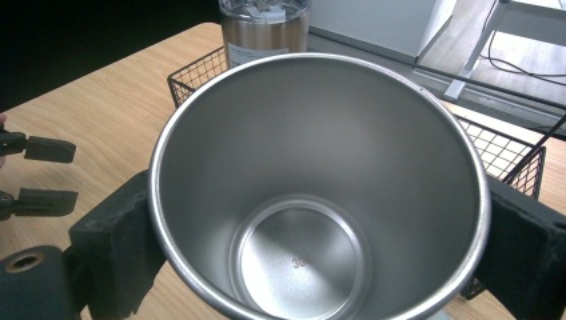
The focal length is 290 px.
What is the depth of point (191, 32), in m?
0.611
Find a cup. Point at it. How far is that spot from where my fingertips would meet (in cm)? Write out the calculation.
Where the fingertips would meet: at (305, 176), depth ≈ 11.2 cm
Cup: at (321, 200), depth ≈ 12.3 cm
Ahead = object depth - fingertip depth = 12.3 - 11.2 = 1.1 cm
Right of the fingertips ≈ 0.7 cm
Down from the fingertips ≈ 1.1 cm
Distance = √(ahead² + right² + down²) = √(1.1² + 0.7² + 1.1²) = 1.7 cm
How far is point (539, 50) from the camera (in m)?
1.923
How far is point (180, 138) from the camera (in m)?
0.077
